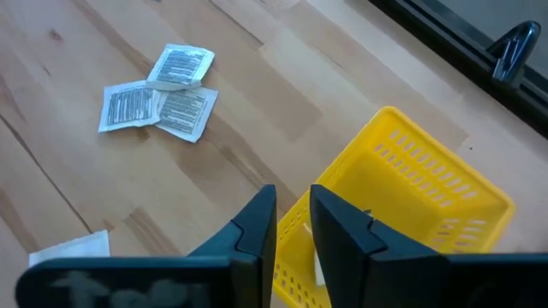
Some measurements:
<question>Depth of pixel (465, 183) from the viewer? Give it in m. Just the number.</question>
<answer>0.203</answer>
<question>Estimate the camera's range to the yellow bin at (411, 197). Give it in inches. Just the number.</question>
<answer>9.5</answer>
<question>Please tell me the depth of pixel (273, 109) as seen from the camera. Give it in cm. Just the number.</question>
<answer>26.6</answer>
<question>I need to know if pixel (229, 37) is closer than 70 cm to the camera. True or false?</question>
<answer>True.</answer>
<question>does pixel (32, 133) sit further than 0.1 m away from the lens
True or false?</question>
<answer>True.</answer>
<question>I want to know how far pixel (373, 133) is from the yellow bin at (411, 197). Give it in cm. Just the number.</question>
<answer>6.9</answer>
